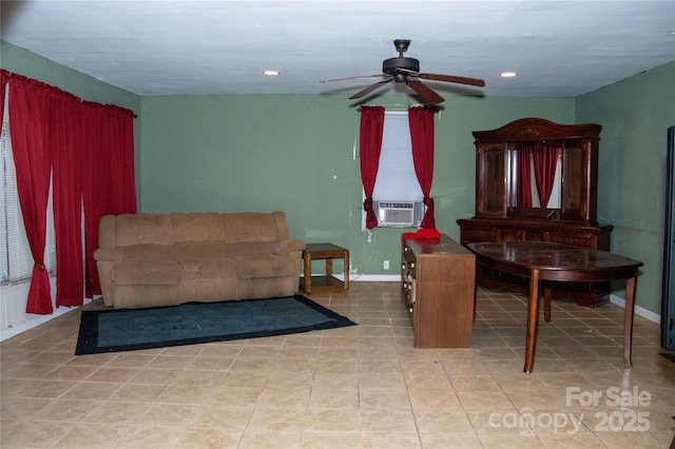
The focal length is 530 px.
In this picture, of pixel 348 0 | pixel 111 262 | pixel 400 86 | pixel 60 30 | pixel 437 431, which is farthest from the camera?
pixel 400 86

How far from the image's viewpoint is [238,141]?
262 inches

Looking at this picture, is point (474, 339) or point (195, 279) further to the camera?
point (195, 279)

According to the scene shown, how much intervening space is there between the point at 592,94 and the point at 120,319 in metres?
5.67

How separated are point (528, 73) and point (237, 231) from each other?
11.5ft

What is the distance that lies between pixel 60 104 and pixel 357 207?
3.47 m

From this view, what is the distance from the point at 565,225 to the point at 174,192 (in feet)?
15.3

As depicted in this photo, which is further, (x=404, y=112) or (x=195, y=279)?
(x=404, y=112)

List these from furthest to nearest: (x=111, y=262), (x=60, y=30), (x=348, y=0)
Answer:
(x=111, y=262) > (x=60, y=30) > (x=348, y=0)

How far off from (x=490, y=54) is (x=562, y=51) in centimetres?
58

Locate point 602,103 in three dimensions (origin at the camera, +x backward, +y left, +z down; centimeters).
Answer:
(-590, -298, -135)

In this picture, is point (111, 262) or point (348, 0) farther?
point (111, 262)

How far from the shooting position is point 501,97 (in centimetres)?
656

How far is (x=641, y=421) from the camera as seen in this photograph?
2822mm

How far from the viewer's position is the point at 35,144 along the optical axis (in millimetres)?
4371

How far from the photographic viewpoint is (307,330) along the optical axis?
4488mm

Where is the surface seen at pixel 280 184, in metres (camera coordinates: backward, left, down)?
(-6.68, 0.73, -0.50)

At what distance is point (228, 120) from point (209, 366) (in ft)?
12.5

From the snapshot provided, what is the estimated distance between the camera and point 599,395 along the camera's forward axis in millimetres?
3150

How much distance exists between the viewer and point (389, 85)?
5883mm

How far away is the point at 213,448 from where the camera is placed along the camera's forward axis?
2504 millimetres

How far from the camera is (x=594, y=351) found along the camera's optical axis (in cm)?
397

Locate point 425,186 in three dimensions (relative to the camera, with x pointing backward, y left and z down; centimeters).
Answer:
(-652, -109, -48)
